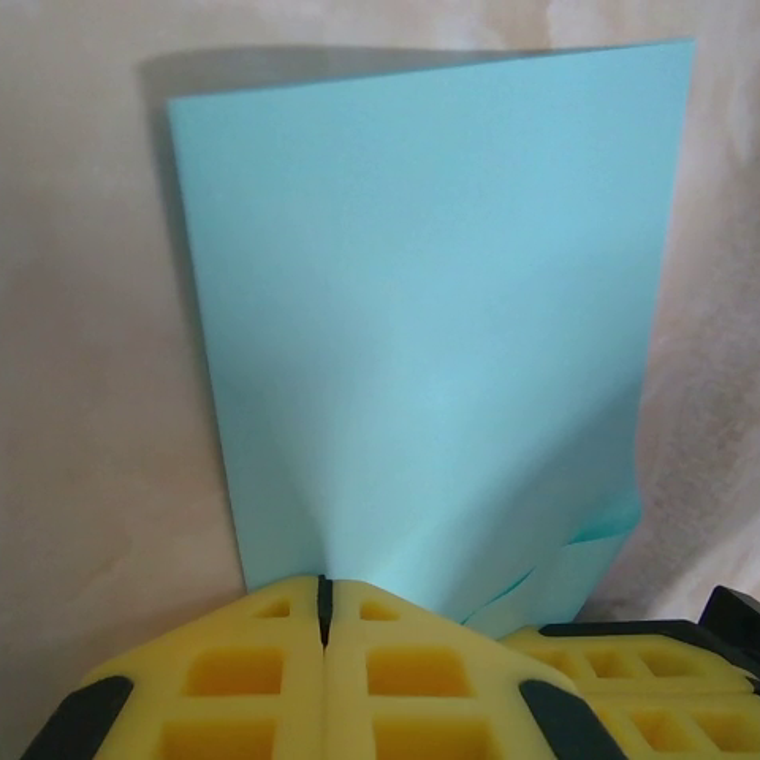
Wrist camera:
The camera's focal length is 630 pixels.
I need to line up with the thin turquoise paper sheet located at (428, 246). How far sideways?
Right 14 millimeters
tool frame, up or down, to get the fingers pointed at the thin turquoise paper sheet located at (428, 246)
Up
